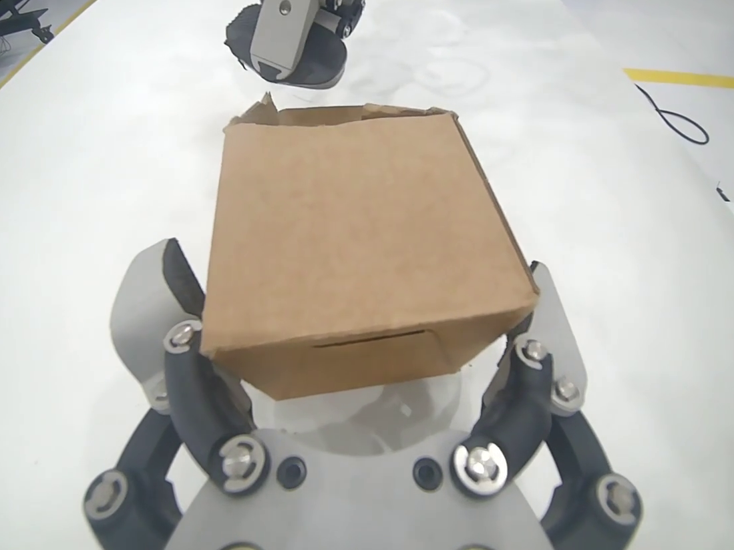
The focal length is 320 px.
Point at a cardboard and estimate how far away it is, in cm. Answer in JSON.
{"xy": [366, 256], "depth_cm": 8.6}
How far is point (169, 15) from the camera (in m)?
0.342
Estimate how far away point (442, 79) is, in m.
0.276
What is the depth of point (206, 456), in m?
0.060
